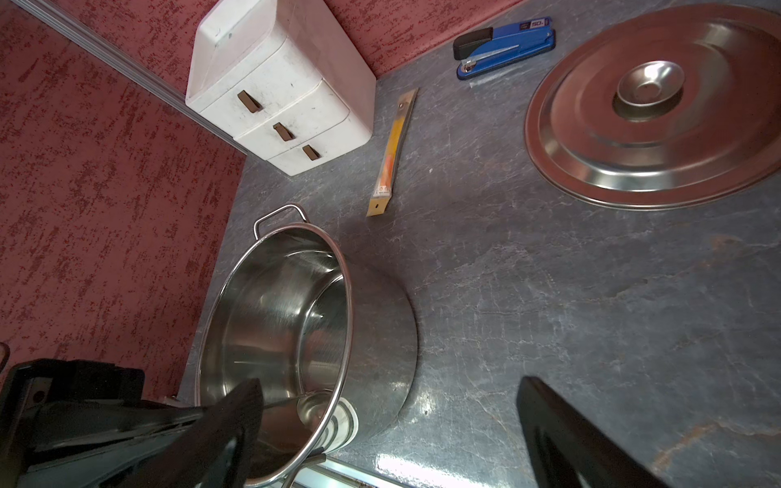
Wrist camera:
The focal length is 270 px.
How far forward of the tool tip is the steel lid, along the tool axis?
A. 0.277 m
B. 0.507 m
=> A.
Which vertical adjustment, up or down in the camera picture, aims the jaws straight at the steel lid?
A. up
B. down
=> A.
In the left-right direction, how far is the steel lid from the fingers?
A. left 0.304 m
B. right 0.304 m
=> B.
